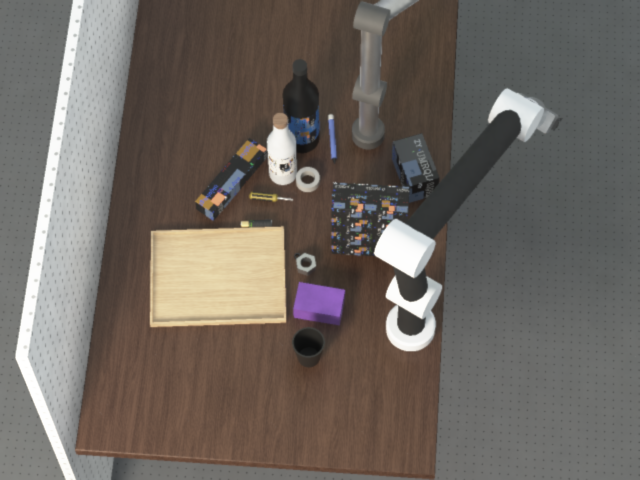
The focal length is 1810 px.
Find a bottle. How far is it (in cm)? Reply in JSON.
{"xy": [282, 151], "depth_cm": 377.0}
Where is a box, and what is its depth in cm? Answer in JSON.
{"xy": [415, 166], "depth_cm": 382.7}
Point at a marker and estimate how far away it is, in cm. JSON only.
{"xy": [332, 138], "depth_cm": 393.5}
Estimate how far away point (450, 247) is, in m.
4.544
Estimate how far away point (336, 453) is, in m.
3.628
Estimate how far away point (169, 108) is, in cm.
398.4
